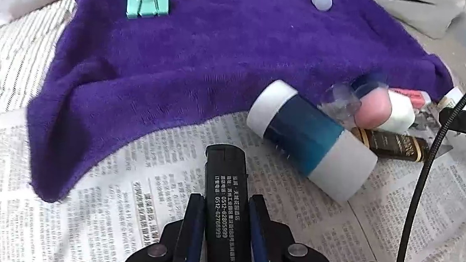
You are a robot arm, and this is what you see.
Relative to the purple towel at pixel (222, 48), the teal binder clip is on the left in the image.
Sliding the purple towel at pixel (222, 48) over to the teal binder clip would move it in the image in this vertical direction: up.
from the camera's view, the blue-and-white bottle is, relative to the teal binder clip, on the right.
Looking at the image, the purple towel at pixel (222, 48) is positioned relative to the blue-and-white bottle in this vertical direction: up.
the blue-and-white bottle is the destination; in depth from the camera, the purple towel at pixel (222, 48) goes closer
